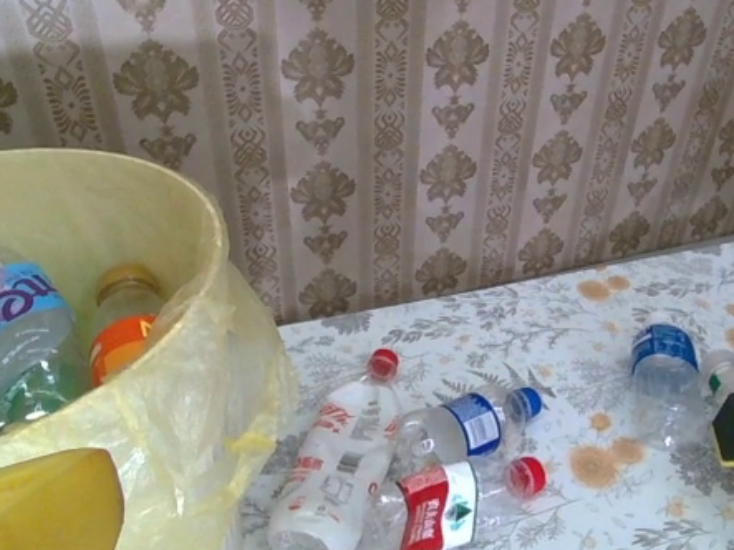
Find the distance between the spot at <111, 517> and the camera.
0.100 m
Find the distance between the spot at <438, 290> and the camera.
0.815 m
Find the distance between the spot at <690, 289> and the camera.
0.799 m
